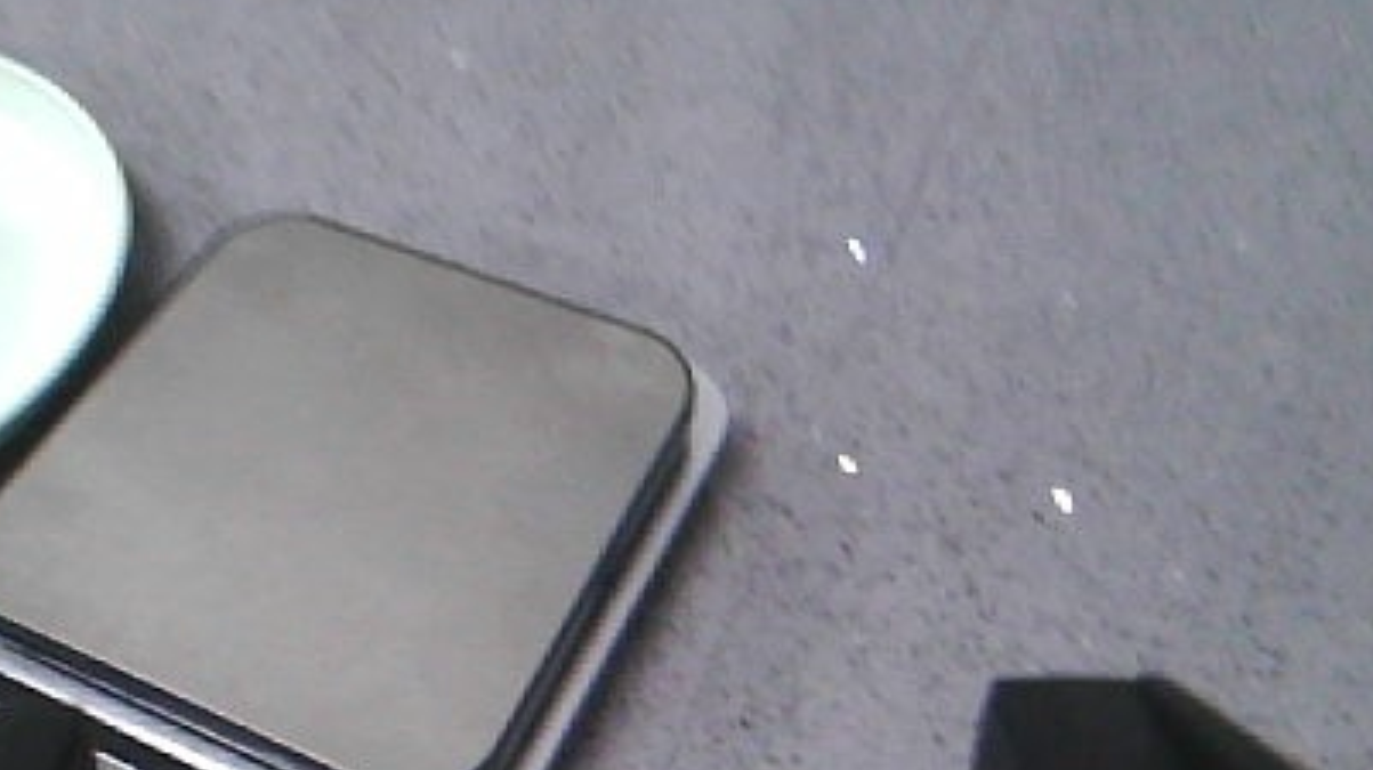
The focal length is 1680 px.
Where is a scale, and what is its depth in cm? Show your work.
Position in the image: (337, 542)
Edge pixels: (15, 476), (546, 768)
Size in pixels = sqrt((546 - 15)^2 + (768 - 476)^2) = 606 px
Actual size: about 14.1 cm
Depth = focal length * actual size / size in pixels = 1680 * 14.1 / 606 = 39.1 cm
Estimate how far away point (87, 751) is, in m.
0.10
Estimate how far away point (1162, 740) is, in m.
0.10
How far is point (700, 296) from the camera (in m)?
0.48
